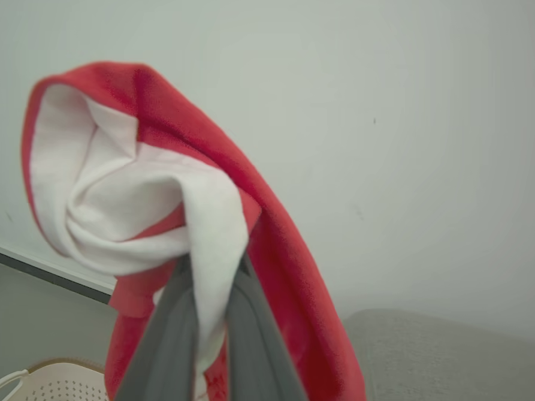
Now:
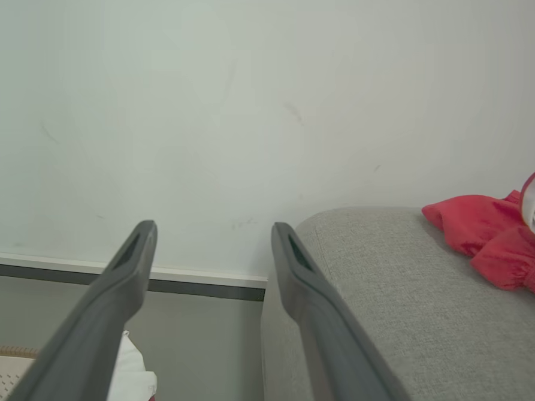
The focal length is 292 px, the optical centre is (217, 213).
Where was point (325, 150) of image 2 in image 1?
[383, 251]
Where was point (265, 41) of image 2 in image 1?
[340, 158]
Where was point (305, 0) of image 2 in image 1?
[379, 132]
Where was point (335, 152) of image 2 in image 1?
[393, 254]
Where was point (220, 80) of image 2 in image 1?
[298, 180]
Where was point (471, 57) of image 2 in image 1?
[532, 194]
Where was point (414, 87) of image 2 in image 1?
[474, 212]
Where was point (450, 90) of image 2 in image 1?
[510, 219]
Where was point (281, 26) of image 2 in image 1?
[356, 148]
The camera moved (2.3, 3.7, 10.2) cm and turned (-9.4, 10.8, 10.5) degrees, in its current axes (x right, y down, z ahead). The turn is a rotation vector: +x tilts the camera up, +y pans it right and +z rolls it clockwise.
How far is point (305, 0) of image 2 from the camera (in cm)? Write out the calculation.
Same point in image 1: (379, 132)
Lens distortion: too large to triangulate
Depth by eye ≈ 38.8 cm
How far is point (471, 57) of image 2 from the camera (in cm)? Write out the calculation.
Same point in image 1: (532, 194)
Lens distortion: too large to triangulate
Depth by eye ≈ 40.4 cm
